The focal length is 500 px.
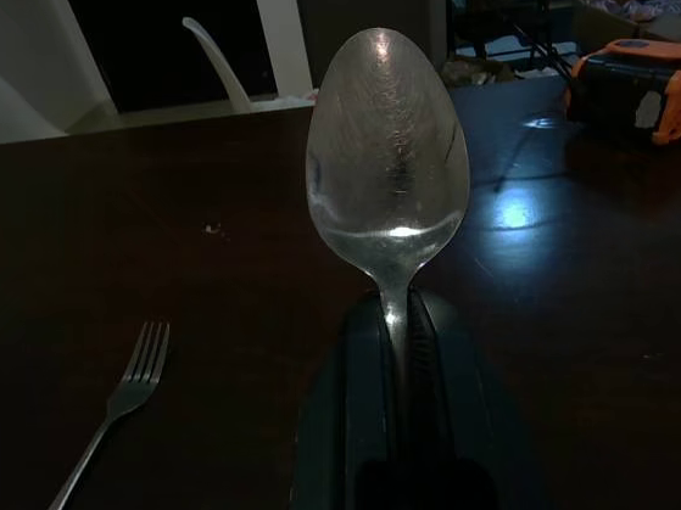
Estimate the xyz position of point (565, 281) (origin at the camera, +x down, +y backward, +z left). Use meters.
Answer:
(0.014, -0.270, -0.121)

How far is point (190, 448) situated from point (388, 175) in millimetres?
167

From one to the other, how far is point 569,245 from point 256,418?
0.202 m

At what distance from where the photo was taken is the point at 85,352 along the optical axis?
0.284 meters

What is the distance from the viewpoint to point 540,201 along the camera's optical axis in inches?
13.27

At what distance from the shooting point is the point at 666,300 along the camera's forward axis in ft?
0.815

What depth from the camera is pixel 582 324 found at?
0.802ft

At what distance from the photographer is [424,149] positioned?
119 mm

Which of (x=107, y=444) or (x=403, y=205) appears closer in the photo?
(x=403, y=205)

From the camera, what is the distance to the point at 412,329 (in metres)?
0.094

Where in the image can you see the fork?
(135,393)

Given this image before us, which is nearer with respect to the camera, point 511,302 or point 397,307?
point 397,307

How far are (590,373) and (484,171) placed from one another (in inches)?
7.92

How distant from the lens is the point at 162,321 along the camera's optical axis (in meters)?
0.296

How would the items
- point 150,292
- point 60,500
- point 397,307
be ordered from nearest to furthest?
point 397,307 < point 60,500 < point 150,292

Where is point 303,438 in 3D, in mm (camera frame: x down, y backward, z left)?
(26, -71, 5)

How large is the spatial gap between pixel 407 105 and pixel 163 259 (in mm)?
276

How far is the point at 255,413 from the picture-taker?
0.759 ft

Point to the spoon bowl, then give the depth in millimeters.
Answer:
(386, 151), 117 millimeters
